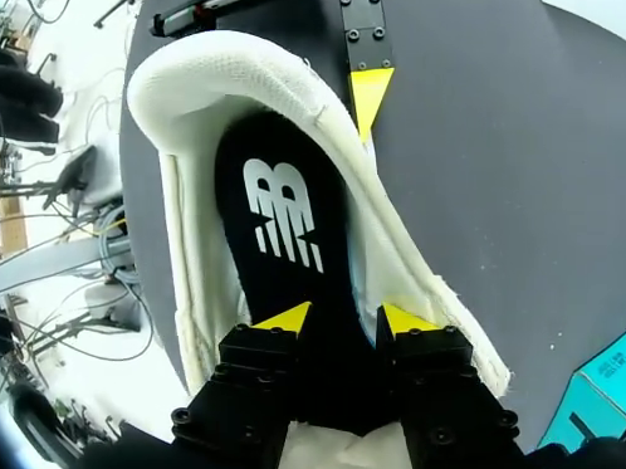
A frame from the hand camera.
Pixel column 552, row 64 — depth?
A: 9.4 inches
B: 1.0 inches
C: 2.0 inches
D: 4.4 inches
D: 4.4 inches

Guess how far the black insole @ column 284, row 215 is from the lens.
A: 2.3 inches
B: 5.0 inches
B: 5.0 inches

From where this photo was taken, how far away is pixel column 382, row 110?
A: 8.7 inches
B: 3.7 inches
C: 2.4 inches
D: 5.7 inches
D: 5.7 inches

From the viewpoint of this shot, is pixel column 165, row 226 under 3 inches away?
A: Yes
B: No
B: No

Pixel column 470, row 171 — depth?
A: 12.2 inches
B: 5.6 inches
C: 26.6 inches
B: 5.6 inches

Give the depth of pixel column 126, row 213 relative to the camera.
A: 7.4 inches
B: 2.1 inches
C: 4.9 inches
D: 3.2 inches
A: 7.4 inches

Distance of pixel column 279, row 8 from the lens?
A: 5.5 inches
B: 3.1 inches
A: 5.5 inches

depth of pixel column 156, row 355
A: 26.5 inches
B: 11.3 inches
C: 40.5 inches
D: 17.3 inches
C: 40.5 inches

